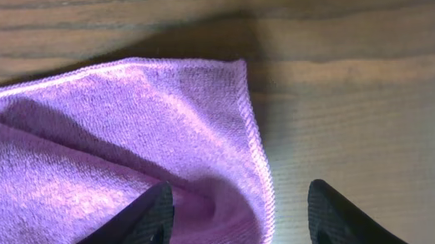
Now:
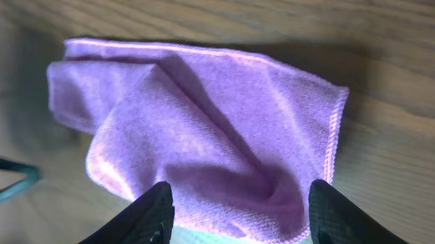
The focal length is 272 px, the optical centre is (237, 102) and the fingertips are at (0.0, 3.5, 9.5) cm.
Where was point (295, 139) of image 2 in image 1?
[212, 141]
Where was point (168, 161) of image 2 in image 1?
[73, 234]
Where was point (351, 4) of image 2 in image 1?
out of view
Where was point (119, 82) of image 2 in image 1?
out of view
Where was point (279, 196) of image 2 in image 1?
[223, 210]
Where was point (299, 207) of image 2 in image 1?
[248, 213]
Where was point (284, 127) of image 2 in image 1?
[196, 131]
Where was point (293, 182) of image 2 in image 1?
[231, 187]
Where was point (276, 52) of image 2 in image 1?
[148, 48]
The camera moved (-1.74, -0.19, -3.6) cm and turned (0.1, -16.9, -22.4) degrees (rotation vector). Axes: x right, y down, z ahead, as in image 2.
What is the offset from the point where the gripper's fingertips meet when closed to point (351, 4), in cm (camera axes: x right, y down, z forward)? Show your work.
In image 1: out of view, so can't triangulate
Depth by eye ≈ 18.2 cm
Right of the camera ≈ 7.7 cm
Down from the camera ≈ -6.7 cm
From the fingertips = (right, down, depth) − fingertips = (7.7, -6.7, 18.2) − (0.0, 3.5, 9.5) = (7.7, -10.2, 8.7) cm
Between the fingers? no
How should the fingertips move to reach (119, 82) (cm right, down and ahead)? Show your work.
In image 1: out of view, so can't triangulate
Depth by eye ≈ 25.2 cm
Right of the camera = (x − centre x) × depth / focal length = (119 − 237) × 25.2 / 272 = -10.9 cm
Down from the camera = (y − centre y) × depth / focal length = (82 − 102) × 25.2 / 272 = -1.9 cm
From the fingertips = (right, down, depth) − fingertips = (-10.9, -1.9, 25.2) − (0.0, 3.5, 9.5) = (-10.9, -5.4, 15.7) cm
Between the fingers? no
